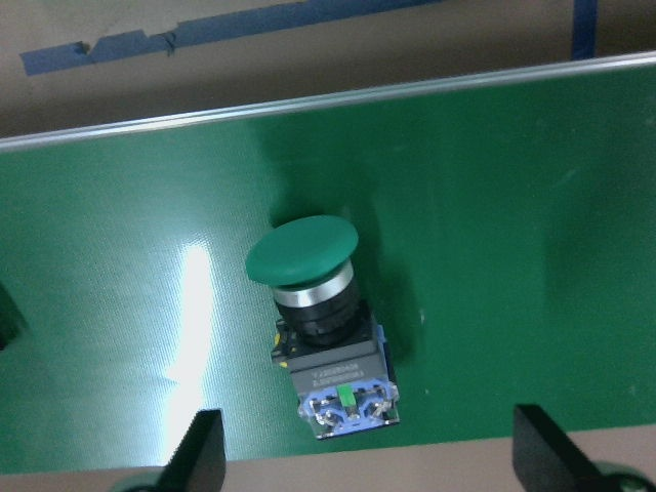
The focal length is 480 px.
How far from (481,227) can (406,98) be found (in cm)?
5.2

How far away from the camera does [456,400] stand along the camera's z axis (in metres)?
0.198

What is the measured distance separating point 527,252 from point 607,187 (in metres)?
0.034

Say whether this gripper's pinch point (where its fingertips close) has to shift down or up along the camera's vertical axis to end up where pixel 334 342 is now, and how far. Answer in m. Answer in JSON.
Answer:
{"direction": "up", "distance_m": 0.027}

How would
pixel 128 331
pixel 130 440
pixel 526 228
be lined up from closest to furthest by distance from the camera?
pixel 526 228 → pixel 128 331 → pixel 130 440

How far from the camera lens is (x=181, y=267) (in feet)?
0.582

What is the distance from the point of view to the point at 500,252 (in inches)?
6.77

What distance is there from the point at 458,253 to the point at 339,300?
52 mm

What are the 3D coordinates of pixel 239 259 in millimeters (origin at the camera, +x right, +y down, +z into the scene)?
(-33, 5, 176)

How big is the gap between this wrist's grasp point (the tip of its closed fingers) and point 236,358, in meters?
0.061

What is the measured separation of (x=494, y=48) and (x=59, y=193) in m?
0.184

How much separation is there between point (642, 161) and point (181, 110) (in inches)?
7.39

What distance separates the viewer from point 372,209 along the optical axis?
0.167 meters

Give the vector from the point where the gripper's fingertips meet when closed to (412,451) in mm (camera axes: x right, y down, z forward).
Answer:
(42, 77, 152)

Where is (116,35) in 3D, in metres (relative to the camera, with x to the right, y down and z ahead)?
(-0.094, -0.093, 0.210)

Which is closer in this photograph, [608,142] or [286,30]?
[608,142]

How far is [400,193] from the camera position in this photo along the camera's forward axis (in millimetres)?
164

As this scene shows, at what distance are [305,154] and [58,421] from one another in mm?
161

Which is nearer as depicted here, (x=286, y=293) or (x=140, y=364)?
(x=286, y=293)

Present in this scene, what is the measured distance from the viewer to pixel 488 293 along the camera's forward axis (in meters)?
0.179

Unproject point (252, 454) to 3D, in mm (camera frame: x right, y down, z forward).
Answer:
(-34, 92, 211)

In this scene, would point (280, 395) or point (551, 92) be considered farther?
point (280, 395)

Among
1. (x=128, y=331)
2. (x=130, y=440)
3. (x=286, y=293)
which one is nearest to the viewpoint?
(x=286, y=293)

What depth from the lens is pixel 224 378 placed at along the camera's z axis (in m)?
0.197

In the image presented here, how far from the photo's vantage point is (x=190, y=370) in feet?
0.642

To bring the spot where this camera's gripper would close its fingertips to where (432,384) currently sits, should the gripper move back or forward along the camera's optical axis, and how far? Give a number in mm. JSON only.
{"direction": "forward", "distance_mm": 35}

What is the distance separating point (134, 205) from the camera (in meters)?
0.168
